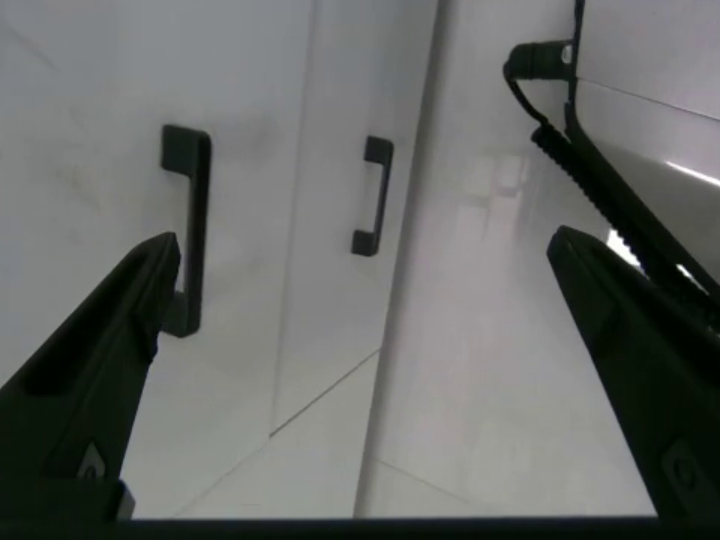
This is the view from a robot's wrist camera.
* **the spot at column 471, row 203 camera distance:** 54.7 cm
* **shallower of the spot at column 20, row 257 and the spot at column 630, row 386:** the spot at column 630, row 386
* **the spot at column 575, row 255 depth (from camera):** 12.3 cm
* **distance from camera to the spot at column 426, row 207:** 54.7 cm
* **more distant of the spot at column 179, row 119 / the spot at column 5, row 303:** the spot at column 179, row 119
